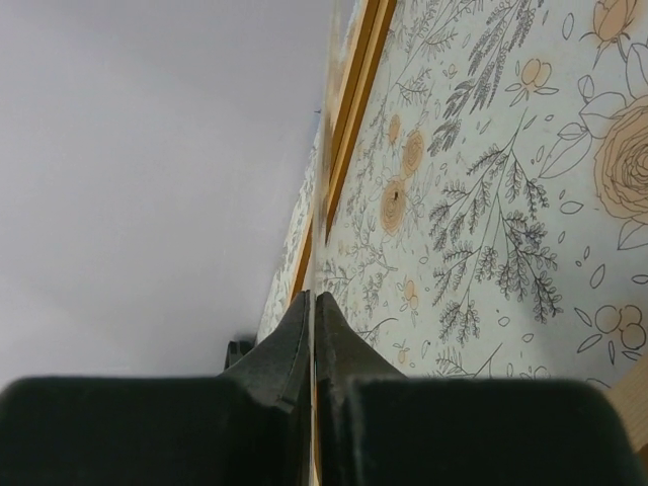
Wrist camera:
<question>The spot at <584, 344> is how far from the camera? (Unit: centimeters)</question>
<answer>15.0 cm</answer>
<question>Give the 3D distance separating the spot at <81, 387> and the spot at <159, 208>. (Unit: centimeters)</question>
<answer>58.8 cm</answer>
<question>Can you tell how far the spot at <131, 20> is from the camera? (Unit: centimeters)</question>
<answer>41.8 cm</answer>
<question>Where along the depth axis is the spot at <451, 46>, counting from the camera? (Unit: centimeters)</question>
<answer>25.0 cm</answer>
<question>How long would a straight line from the spot at <444, 256> to the spot at <90, 215> be? (Unit: centimeters)</question>
<answer>50.3 cm</answer>
<question>Please report the distance between the lens and the spot at <90, 215>. (Unit: centimeters)</question>
<answer>57.2 cm</answer>
<question>The spot at <159, 208> — depth? (Unit: centimeters)</question>
<answer>58.3 cm</answer>
<question>Is the spot at <81, 387> in excess of 6.4 cm from the lens? (Y/N)</question>
<answer>N</answer>
